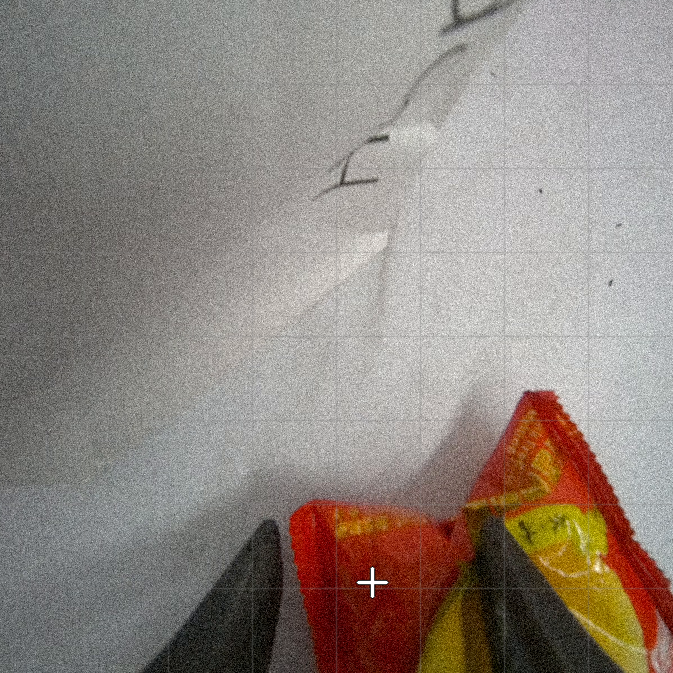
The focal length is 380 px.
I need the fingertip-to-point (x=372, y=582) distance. 1.4 centimeters
